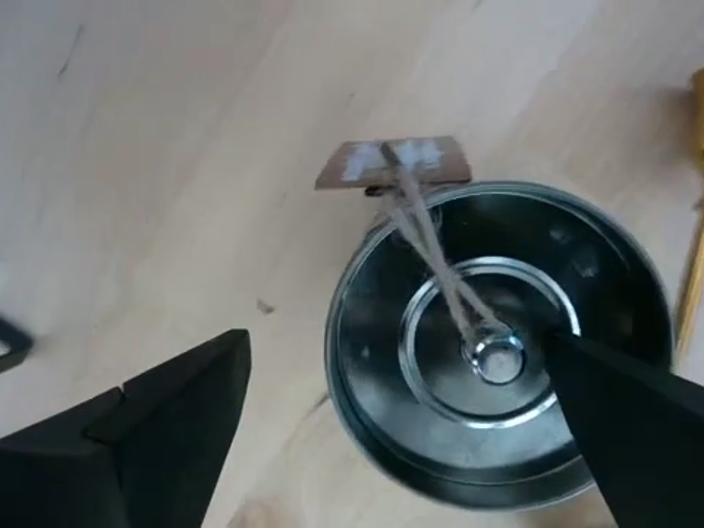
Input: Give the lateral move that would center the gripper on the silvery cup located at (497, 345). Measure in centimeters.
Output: Roughly 2.4 cm to the right for the silvery cup located at (497, 345).
